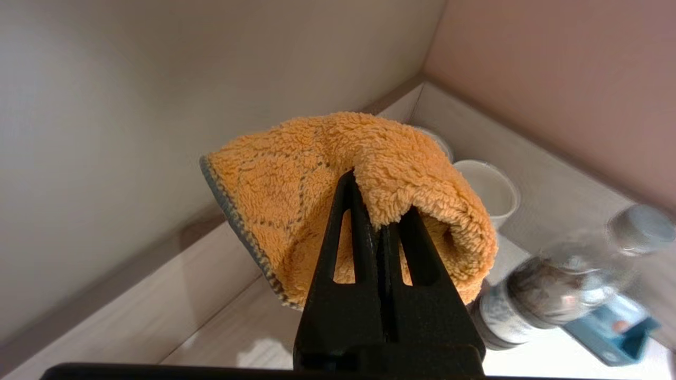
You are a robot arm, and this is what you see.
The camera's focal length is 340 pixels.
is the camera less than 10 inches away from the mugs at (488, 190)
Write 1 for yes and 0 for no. 0
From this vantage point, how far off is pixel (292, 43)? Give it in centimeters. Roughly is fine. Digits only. 24
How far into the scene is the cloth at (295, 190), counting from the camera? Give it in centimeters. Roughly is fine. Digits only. 13
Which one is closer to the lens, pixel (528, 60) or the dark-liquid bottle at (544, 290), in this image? dark-liquid bottle at (544, 290)
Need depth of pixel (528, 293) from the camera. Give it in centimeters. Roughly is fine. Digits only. 31
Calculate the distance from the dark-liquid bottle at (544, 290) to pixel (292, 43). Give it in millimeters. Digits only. 292
